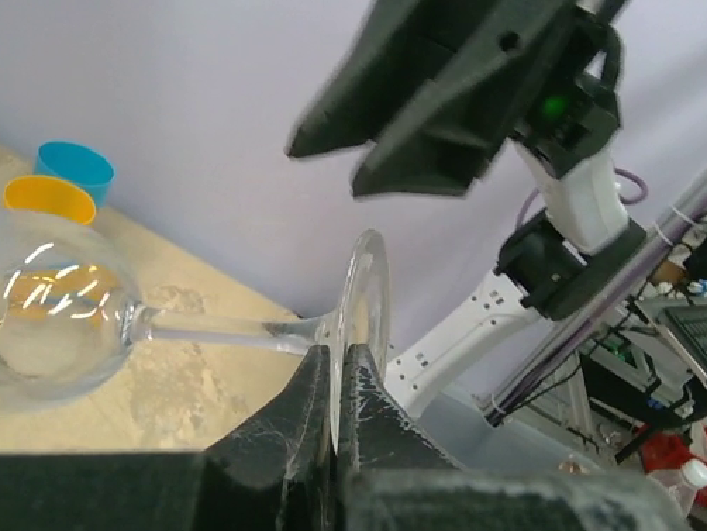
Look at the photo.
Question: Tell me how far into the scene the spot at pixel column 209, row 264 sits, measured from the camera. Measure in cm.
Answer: about 89.0 centimetres

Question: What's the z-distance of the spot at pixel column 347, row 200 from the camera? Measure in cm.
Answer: about 83.1 centimetres

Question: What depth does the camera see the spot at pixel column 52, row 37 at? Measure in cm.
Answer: about 80.4 centimetres

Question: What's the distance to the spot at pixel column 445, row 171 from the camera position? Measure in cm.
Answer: about 22.8 centimetres

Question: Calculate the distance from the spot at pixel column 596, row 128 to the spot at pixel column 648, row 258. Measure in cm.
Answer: about 48.9 centimetres

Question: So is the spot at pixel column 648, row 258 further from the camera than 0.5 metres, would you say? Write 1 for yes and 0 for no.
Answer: 1

